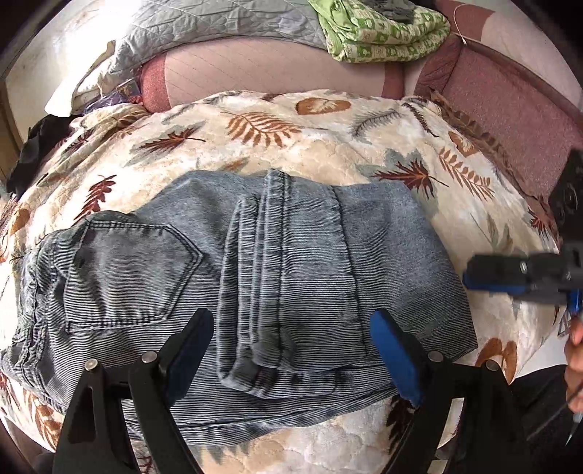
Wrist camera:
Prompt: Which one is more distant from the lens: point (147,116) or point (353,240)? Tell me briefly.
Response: Point (147,116), by depth.

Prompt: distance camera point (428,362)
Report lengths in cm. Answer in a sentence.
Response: Its depth is about 6.3 cm.

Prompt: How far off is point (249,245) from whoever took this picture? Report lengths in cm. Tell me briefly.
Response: 17.4 cm.

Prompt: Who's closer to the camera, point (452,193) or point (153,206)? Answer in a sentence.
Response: Point (153,206) is closer to the camera.

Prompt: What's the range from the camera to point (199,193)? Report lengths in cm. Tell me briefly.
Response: 20.1 cm from the camera.

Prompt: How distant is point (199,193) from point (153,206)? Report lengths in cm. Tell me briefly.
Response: 5.4 cm or so.

